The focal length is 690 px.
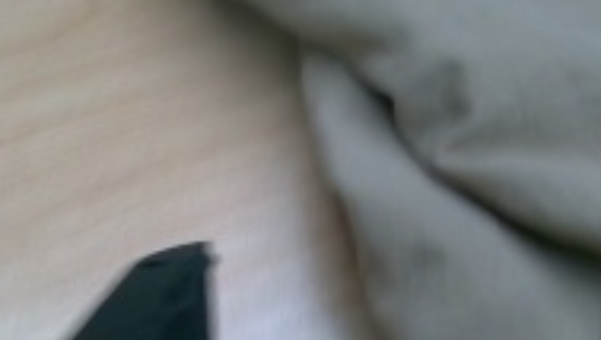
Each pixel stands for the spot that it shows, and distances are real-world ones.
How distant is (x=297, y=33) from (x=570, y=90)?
0.08 m

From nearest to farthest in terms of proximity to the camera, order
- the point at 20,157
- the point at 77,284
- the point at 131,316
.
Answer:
the point at 131,316, the point at 77,284, the point at 20,157

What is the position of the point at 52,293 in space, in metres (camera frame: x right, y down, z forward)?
(-0.055, 0.028, 0.154)

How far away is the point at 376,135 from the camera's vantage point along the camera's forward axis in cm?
18.3

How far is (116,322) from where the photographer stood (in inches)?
3.11

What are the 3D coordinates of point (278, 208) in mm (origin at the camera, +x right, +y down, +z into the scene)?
(-5, 10, 172)

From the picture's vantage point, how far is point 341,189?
168 millimetres

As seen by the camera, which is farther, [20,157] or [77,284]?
[20,157]

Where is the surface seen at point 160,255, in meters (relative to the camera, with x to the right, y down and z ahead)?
(-0.020, 0.012, 0.100)

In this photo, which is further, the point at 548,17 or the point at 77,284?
the point at 548,17

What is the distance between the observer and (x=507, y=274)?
151mm

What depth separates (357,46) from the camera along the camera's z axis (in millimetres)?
194

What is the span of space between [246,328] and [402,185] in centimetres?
5.2

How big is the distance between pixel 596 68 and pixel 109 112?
132mm

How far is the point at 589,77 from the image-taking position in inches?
7.40

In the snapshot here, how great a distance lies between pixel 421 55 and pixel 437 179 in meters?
0.04

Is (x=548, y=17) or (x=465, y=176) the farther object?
(x=548, y=17)

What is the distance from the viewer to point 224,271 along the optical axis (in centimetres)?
16.0

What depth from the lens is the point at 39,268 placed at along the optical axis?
0.520 feet

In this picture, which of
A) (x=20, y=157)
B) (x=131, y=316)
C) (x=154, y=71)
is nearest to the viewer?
(x=131, y=316)

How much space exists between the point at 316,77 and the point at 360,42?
0.051 ft

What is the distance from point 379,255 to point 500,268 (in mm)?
27

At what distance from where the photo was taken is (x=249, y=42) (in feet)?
0.68
